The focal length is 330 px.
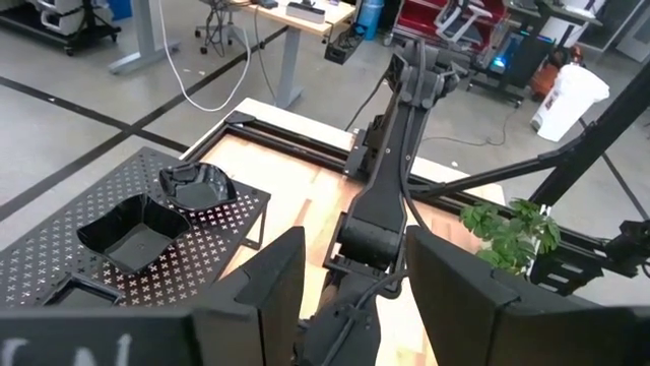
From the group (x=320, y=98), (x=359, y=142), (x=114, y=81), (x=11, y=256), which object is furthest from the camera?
(x=320, y=98)

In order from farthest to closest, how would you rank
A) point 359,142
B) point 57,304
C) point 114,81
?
point 114,81, point 359,142, point 57,304

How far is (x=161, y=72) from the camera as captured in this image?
8.357ft

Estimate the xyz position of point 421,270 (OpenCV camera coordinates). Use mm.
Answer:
(26, 23, 91)

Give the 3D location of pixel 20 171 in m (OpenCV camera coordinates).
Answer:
(-1.513, -0.072, 1.603)

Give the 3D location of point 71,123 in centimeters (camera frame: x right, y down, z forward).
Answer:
(-151.6, -36.9, 192.5)

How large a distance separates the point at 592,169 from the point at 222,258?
3.585 m

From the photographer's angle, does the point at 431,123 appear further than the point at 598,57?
No

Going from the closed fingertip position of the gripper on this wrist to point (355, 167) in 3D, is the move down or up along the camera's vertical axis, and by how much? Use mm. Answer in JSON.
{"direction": "up", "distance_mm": 63}

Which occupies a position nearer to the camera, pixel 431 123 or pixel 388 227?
pixel 388 227

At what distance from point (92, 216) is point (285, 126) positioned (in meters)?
0.536

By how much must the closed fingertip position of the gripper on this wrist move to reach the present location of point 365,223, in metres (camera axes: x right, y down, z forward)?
(0.029, 0.019, 0.232)

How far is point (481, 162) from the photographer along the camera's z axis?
2598 mm

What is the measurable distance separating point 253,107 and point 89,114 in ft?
5.611

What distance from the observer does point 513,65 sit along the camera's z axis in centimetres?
350.0

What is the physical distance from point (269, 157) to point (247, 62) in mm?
2459

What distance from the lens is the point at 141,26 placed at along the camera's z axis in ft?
8.118

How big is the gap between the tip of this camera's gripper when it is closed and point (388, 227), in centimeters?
23.9

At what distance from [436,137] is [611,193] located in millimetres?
1541

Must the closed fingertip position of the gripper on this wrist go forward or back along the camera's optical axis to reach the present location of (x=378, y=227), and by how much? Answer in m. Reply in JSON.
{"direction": "forward", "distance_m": 0.231}

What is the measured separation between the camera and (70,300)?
1.060ft

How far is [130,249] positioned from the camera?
376 millimetres

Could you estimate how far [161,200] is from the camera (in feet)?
1.428

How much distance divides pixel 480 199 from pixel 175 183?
688 mm

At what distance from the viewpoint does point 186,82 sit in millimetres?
2506

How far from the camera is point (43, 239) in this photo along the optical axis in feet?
1.199

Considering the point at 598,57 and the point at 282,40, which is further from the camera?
the point at 598,57
